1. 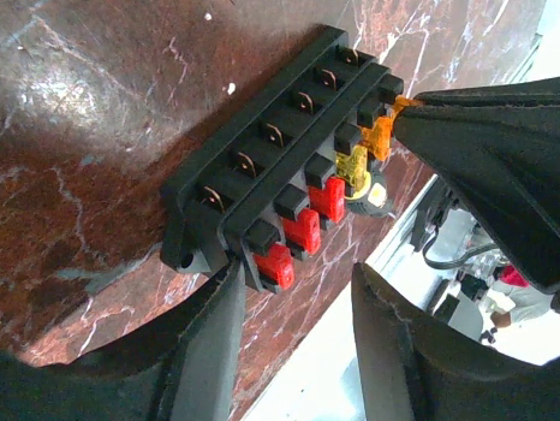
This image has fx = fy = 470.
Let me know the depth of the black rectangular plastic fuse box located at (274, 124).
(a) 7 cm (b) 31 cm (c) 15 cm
c
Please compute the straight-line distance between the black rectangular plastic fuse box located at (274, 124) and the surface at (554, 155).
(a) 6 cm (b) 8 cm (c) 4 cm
b
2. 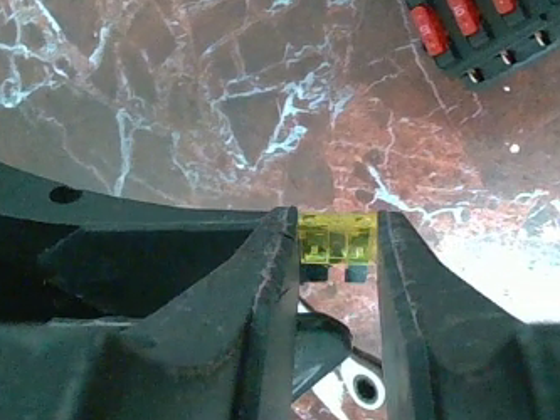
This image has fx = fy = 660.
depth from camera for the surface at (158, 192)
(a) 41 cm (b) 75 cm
a
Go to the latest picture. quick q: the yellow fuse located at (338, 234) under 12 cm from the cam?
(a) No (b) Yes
a
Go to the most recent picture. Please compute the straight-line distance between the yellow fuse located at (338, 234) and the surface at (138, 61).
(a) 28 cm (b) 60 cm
a
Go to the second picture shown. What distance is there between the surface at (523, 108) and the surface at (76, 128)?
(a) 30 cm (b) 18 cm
a
